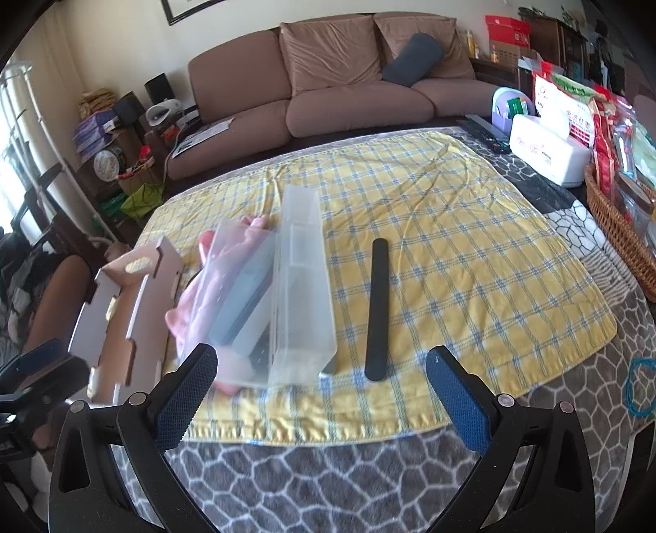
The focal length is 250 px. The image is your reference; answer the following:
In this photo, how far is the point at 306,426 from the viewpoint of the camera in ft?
0.60

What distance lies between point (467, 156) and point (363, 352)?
42.3 centimetres

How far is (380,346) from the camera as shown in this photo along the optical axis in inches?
8.46

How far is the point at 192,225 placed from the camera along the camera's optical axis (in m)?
0.43

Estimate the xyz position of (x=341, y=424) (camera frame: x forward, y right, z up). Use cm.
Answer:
(17.8, 1.6, -12.3)

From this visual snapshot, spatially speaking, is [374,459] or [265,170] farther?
[265,170]

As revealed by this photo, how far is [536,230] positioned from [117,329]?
2.124 feet

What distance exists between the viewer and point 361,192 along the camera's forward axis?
37.4 cm

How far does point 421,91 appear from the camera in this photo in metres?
0.88

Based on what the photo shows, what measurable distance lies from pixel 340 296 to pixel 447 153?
37.4 cm

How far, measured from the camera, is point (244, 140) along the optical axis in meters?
0.90

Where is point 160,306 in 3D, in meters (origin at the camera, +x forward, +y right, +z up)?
(0.272, -0.205, -0.043)

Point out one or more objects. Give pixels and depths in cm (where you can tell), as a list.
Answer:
- yellow checked cloth [471, 263]: 25.0 cm
- clear plastic case [301, 287]
- black bar [378, 308]: 24.1 cm

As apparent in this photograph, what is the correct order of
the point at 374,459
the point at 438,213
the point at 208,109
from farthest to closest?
the point at 208,109, the point at 438,213, the point at 374,459

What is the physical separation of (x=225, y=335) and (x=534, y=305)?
0.32 metres

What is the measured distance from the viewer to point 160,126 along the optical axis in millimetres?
891

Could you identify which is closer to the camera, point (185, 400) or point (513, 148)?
point (185, 400)

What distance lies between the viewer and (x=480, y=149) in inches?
16.16
